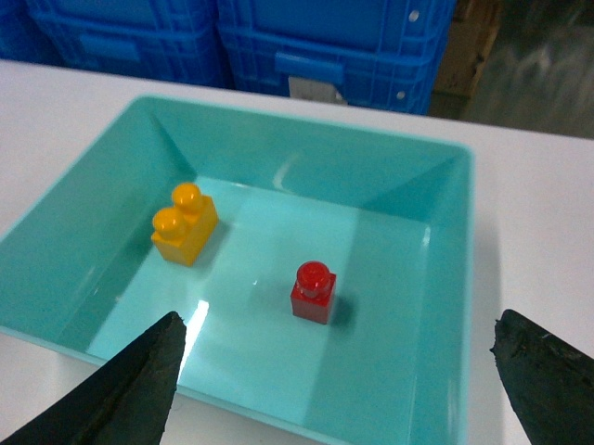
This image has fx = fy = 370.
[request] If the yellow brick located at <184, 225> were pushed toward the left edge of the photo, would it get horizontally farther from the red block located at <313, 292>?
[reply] Yes.
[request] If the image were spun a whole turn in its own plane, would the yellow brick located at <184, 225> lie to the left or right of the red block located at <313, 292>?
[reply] Left.
